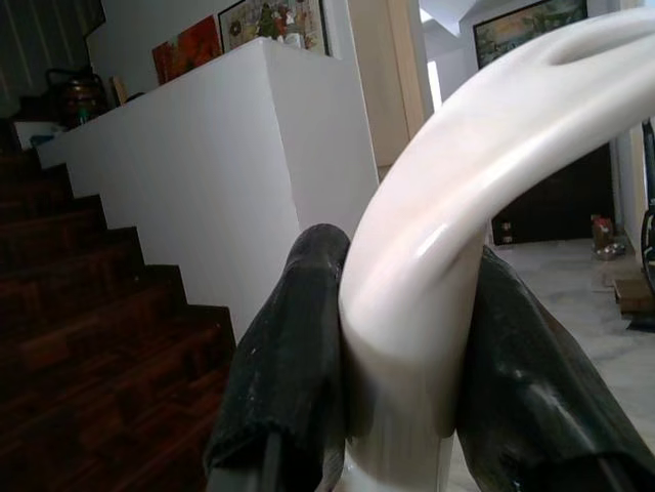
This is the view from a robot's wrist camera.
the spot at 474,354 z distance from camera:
6.1 centimeters
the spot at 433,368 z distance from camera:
6.3 centimeters
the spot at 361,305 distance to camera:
5.8 centimeters
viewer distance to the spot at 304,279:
6.1 centimeters
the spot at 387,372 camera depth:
6.1 centimeters
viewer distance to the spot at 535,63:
6.1 centimeters
